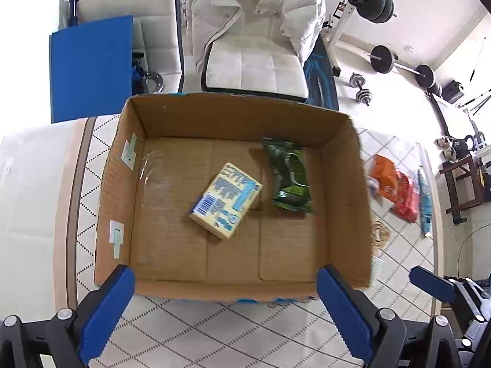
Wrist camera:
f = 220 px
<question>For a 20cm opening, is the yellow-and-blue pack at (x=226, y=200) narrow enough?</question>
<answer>Yes.</answer>
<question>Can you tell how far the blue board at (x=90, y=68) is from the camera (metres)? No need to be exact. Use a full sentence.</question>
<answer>From the lens, the blue board at (x=90, y=68) is about 0.54m away.</answer>
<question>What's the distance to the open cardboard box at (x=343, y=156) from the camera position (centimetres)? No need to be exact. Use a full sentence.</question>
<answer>The estimated depth of the open cardboard box at (x=343, y=156) from the camera is 32cm.</answer>
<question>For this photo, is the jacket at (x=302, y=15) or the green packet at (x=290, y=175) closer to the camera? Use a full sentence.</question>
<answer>Of the jacket at (x=302, y=15) and the green packet at (x=290, y=175), the camera is closer to the green packet.</answer>
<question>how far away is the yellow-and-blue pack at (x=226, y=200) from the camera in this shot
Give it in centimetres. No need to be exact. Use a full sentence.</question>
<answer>Looking through the camera, the yellow-and-blue pack at (x=226, y=200) is about 31cm away.</answer>
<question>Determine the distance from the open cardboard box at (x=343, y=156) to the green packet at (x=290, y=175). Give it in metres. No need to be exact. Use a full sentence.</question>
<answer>The straight-line distance between the open cardboard box at (x=343, y=156) and the green packet at (x=290, y=175) is 0.10m.</answer>
